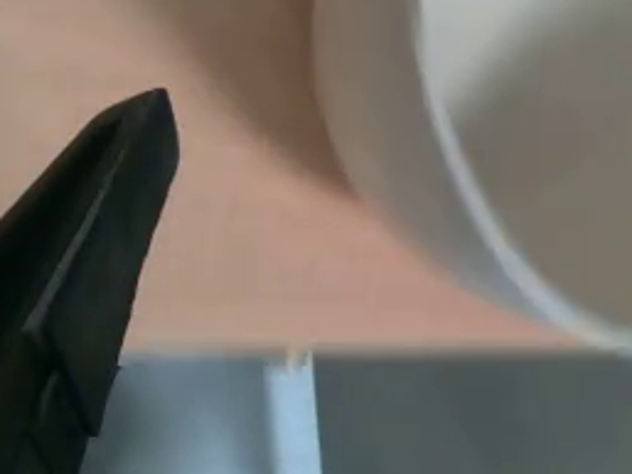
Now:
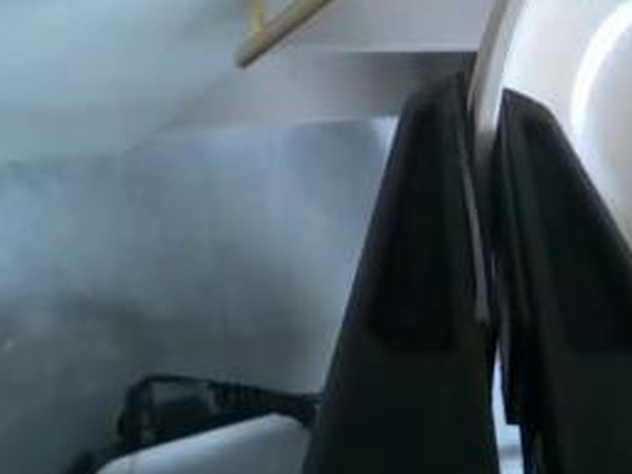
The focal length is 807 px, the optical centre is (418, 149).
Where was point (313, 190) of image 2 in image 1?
hidden
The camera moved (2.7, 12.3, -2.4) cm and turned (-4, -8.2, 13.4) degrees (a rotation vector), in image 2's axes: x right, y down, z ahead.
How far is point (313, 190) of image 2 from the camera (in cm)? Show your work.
Same point in image 1: hidden, so can't triangulate
Depth by eye ≈ 101.9 cm
